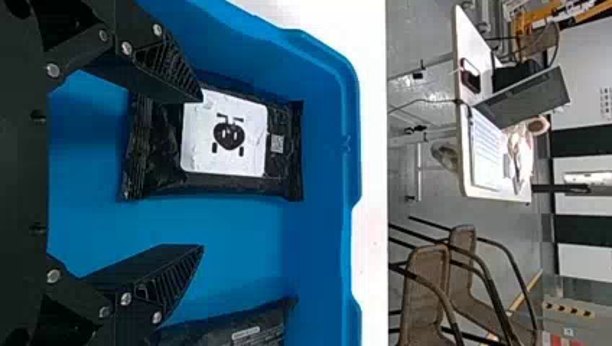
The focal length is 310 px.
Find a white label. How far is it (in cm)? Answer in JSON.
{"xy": [225, 120], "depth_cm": 21.9}
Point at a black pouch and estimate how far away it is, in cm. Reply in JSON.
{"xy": [220, 144], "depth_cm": 21.5}
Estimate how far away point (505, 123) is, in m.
1.132
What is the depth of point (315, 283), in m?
0.265
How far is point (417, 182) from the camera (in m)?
2.099
